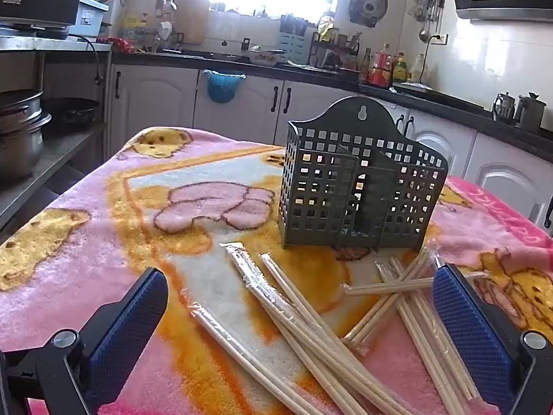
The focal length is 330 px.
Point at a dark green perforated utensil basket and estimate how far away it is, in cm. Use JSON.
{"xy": [362, 184], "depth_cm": 34.9}
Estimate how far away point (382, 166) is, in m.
0.357
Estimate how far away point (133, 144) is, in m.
0.574
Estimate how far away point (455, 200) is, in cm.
59.9
